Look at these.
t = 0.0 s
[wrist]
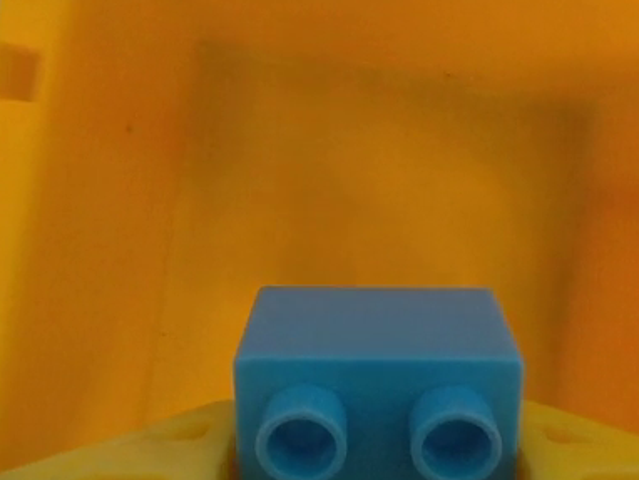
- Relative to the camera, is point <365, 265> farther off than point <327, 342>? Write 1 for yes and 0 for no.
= 1
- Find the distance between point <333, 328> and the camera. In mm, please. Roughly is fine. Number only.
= 78
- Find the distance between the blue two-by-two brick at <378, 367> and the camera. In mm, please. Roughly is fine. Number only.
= 71
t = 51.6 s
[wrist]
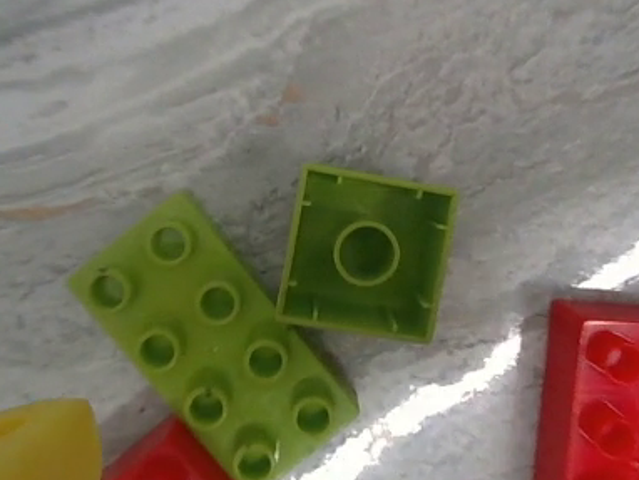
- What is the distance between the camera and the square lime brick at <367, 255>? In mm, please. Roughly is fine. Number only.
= 135
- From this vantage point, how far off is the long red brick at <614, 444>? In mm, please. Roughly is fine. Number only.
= 140
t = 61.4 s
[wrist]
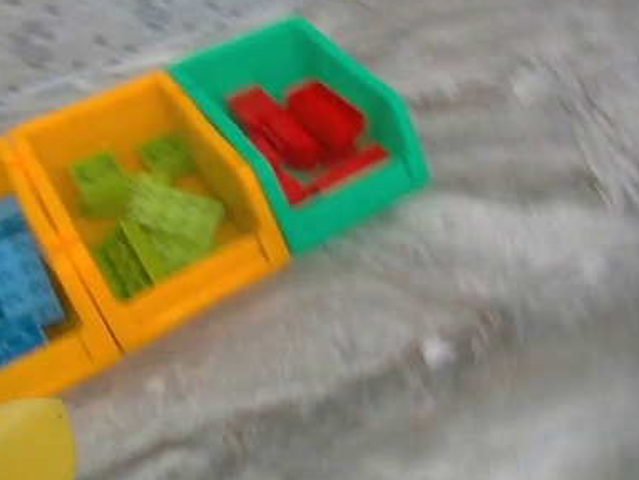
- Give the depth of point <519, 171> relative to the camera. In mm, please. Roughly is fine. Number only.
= 518
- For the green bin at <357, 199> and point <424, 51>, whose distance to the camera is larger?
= point <424, 51>
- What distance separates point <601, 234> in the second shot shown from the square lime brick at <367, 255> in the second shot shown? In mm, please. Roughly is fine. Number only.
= 61
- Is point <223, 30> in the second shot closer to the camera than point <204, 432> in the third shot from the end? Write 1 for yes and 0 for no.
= 0
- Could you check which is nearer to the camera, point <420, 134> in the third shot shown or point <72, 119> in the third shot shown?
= point <72, 119> in the third shot shown
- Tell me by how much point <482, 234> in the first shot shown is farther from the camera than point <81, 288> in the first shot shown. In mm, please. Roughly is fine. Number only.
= 53
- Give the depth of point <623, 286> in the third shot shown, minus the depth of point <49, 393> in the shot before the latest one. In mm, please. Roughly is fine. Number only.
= 289
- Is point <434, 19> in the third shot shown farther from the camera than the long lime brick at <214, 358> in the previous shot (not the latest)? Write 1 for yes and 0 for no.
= 1
